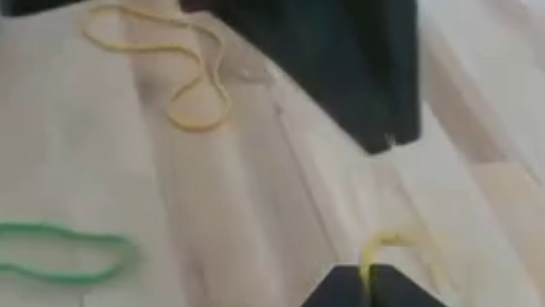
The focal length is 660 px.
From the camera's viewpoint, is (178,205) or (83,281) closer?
(83,281)

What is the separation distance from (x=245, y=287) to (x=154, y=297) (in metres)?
0.042

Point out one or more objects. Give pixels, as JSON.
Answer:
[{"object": "thin yellow band", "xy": [390, 239]}]

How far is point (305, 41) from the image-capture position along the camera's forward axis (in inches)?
7.25

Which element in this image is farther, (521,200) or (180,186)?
(521,200)

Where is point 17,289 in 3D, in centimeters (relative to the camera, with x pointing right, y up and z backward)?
(-11.1, -6.0, -28.8)

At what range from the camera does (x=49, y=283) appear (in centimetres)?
29.3

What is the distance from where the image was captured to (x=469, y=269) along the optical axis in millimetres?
331

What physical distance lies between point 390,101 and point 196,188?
0.547 feet

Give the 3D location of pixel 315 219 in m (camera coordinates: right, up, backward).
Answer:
(0.023, -0.034, -0.339)

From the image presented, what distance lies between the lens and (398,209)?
35.2 cm

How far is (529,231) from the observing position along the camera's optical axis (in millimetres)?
355

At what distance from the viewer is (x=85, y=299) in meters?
0.290

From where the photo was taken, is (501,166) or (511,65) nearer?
(501,166)

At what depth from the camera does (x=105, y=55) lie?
1.307 ft

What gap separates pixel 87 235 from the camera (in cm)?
31.3

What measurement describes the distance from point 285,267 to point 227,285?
3.0 cm

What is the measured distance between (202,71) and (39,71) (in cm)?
9.3
